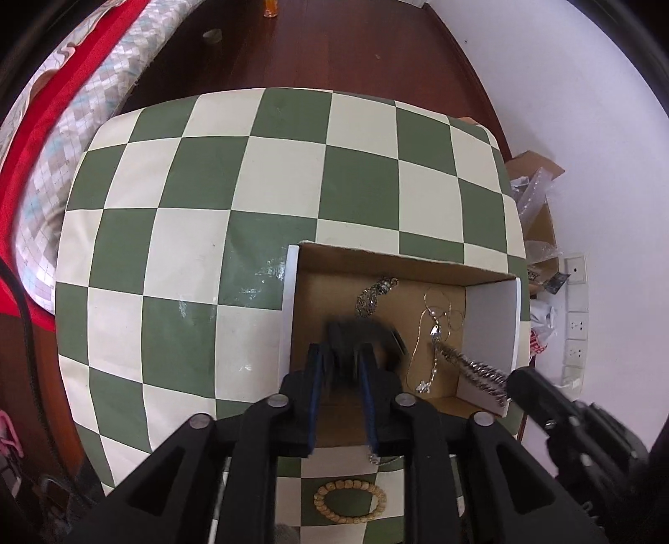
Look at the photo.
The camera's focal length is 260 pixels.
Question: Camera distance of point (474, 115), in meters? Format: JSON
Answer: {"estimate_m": 0.882}

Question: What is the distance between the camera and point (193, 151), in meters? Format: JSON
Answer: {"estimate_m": 0.200}

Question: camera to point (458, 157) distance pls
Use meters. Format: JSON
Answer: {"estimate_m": 0.260}

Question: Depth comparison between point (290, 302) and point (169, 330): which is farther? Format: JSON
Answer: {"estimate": "point (169, 330)"}

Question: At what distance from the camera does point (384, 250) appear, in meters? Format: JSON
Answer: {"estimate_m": 0.228}

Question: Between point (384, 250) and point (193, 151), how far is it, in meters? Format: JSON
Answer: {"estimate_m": 0.211}

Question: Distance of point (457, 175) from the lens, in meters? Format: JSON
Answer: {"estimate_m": 0.255}

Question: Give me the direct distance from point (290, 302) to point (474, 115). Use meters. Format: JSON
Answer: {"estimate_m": 1.284}

